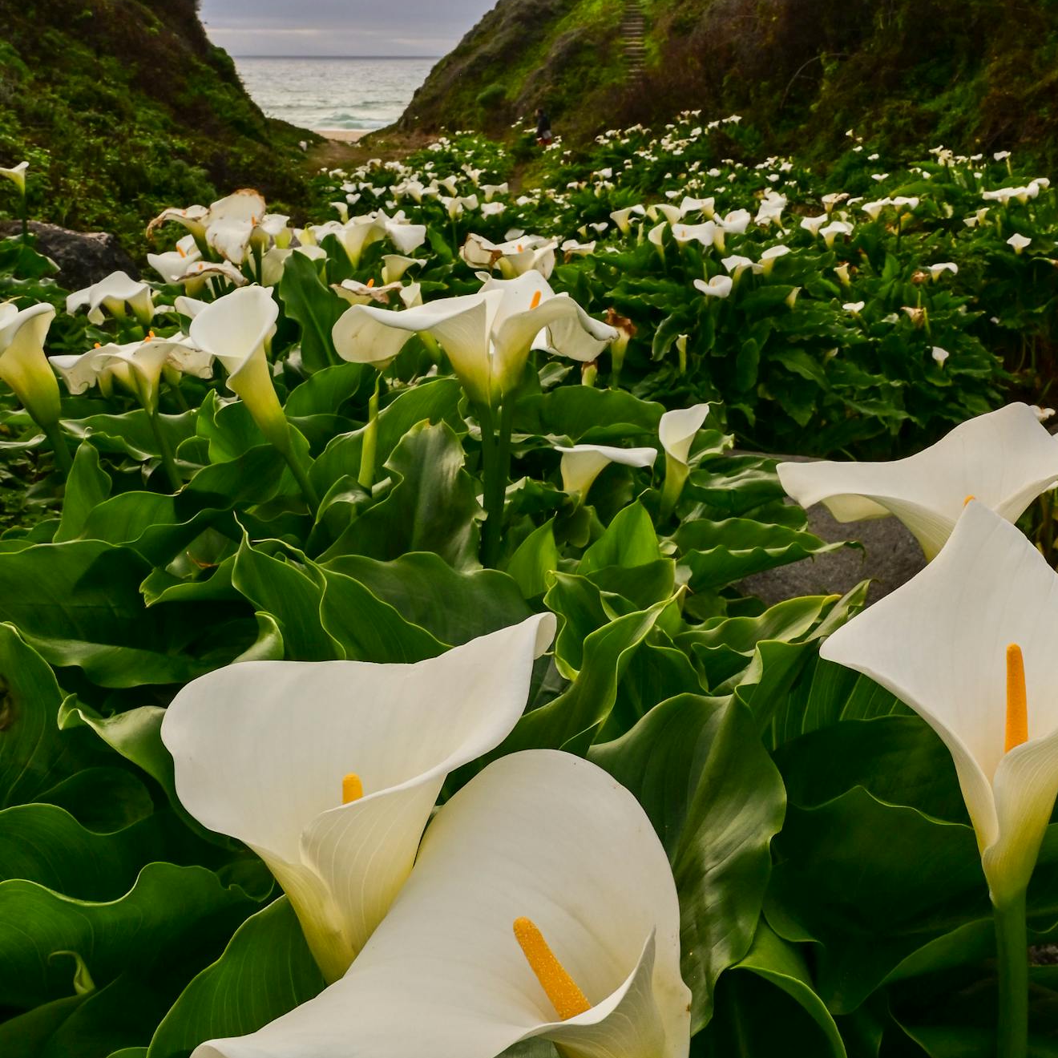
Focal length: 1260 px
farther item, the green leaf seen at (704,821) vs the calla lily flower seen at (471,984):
The green leaf
